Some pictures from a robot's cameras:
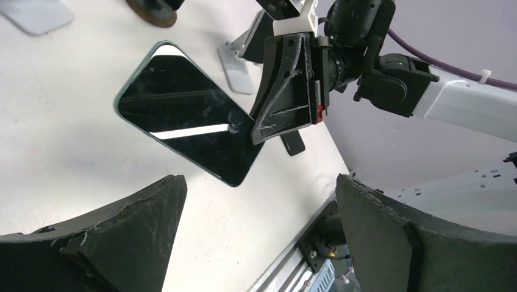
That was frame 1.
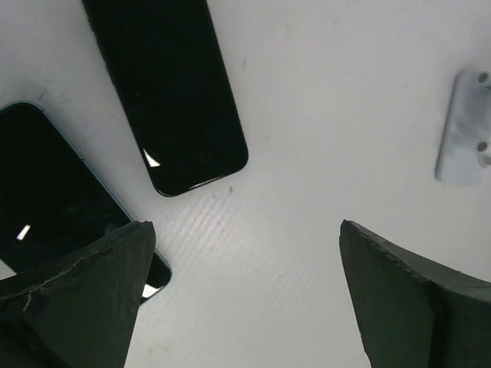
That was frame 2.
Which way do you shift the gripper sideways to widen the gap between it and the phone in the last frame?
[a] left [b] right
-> b
